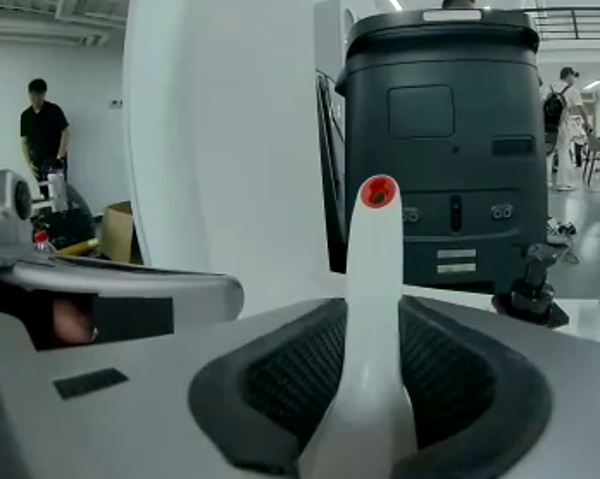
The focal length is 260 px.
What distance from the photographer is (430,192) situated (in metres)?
0.549

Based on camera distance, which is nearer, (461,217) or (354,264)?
(354,264)

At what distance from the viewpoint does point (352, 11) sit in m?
1.699

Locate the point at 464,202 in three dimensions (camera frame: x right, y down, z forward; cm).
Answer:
(38.0, -7.3, 52.5)

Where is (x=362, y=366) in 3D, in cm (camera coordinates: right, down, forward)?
(2.3, 5.3, 10.5)

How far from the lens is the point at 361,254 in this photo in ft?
0.404

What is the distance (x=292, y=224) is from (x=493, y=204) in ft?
1.550

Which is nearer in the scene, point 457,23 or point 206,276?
point 206,276

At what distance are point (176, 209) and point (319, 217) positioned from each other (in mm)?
259

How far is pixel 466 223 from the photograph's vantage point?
0.539 meters

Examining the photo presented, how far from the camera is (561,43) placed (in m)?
2.254

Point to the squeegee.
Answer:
(366, 388)

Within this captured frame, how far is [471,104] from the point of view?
443 mm

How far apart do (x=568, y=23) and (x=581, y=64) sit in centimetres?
89.9

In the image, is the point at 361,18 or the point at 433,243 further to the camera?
the point at 361,18

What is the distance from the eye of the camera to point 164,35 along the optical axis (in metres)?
0.216

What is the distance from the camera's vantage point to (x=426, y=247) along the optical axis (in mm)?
595

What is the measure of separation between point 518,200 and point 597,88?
18.559 feet
